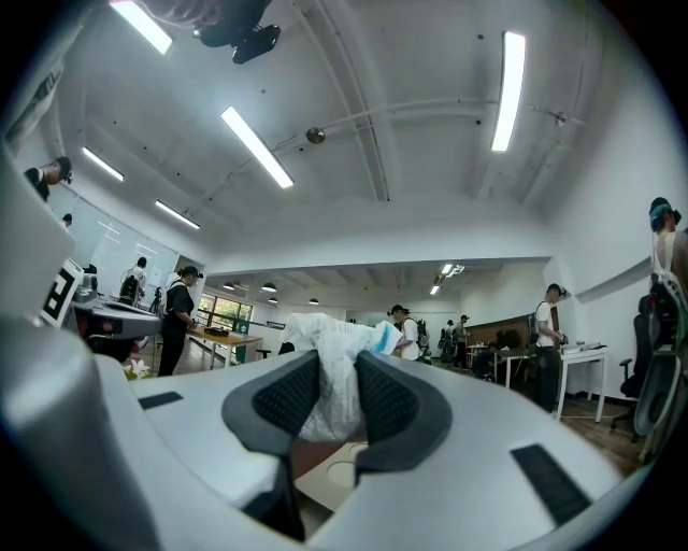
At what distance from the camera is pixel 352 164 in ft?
7.65

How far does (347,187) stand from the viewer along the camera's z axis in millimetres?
2838

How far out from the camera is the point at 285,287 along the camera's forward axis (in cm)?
605.2

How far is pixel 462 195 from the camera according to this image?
7.415ft

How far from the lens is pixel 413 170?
7.249ft

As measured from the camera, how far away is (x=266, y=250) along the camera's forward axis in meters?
3.57

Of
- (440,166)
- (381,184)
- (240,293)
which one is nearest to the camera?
(440,166)

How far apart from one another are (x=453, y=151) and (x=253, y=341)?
407.1 cm

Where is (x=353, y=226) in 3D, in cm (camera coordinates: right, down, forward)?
(21.1, -82.4, 286.9)

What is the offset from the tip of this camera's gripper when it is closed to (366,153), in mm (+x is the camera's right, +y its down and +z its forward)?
(371, -1811, 1968)

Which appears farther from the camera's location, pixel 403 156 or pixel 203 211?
pixel 203 211

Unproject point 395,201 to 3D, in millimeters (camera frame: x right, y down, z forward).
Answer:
(969, -1269, 2716)

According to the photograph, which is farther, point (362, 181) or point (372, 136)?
point (362, 181)

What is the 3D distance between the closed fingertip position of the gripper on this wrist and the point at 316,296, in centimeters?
630.1

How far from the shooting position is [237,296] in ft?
17.50

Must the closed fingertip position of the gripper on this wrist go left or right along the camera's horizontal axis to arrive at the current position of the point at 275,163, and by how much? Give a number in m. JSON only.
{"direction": "left", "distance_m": 0.772}

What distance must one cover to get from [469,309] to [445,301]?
2.746ft

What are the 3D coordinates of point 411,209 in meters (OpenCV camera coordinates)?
(1.195, -1.073, 2.548)

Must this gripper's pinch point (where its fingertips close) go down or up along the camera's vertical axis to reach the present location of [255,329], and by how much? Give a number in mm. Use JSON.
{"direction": "down", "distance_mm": 1050}

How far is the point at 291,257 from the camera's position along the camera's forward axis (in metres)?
3.17

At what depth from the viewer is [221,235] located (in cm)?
468.9

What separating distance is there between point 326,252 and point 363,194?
1.34 m

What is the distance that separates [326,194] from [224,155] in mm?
2110

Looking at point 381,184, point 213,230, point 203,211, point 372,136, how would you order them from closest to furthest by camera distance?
point 372,136
point 381,184
point 203,211
point 213,230

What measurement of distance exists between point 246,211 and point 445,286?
6684mm

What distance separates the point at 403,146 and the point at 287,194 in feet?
7.92

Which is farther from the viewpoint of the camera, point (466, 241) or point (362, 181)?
point (362, 181)
